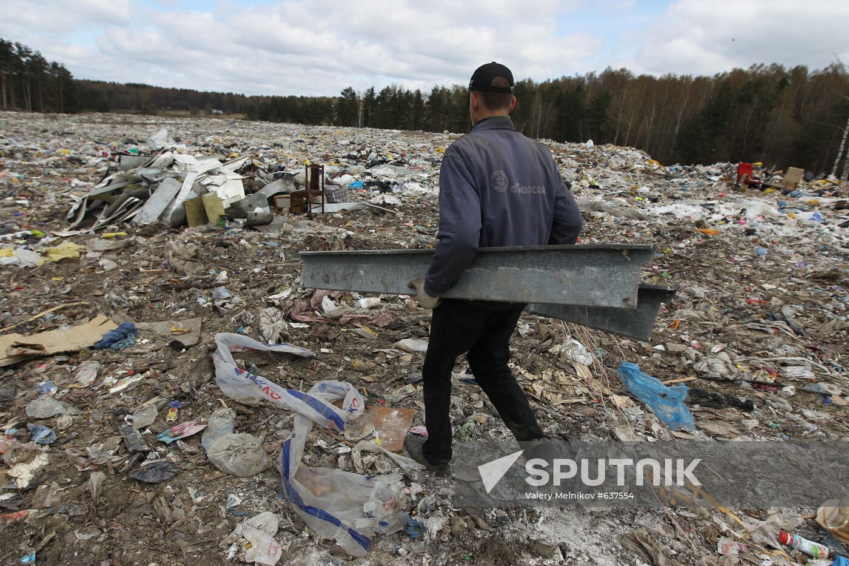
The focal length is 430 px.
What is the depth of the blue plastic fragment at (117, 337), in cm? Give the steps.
Edge pixels: (94, 348), (134, 324)
True size ≈ 34.0 cm
Apparent size = √((134 − 94)² + (348 − 324)²) = 47 px
Distance = focal length × true size ÷ apparent size = 430 × 34.0 ÷ 47 = 311.1 cm
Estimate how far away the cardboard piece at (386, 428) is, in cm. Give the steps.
Edge pixels: (361, 416), (414, 416)
True size ≈ 29.8 cm
Apparent size = 414 − 361 = 53 px
Distance = focal length × true size ÷ apparent size = 430 × 29.8 ÷ 53 = 241.8 cm
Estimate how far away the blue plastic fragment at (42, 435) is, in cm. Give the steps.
Edge pixels: (29, 433), (57, 437)
True size ≈ 14.2 cm
Apparent size = √((57 − 29)² + (437 − 433)²) = 28 px
Distance = focal length × true size ÷ apparent size = 430 × 14.2 ÷ 28 = 218.1 cm
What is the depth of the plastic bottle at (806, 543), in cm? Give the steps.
Edge pixels: (778, 535), (829, 555)
True size ≈ 23.2 cm
Apparent size = √((829 − 778)² + (555 − 535)²) = 55 px
Distance = focal length × true size ÷ apparent size = 430 × 23.2 ÷ 55 = 181.4 cm
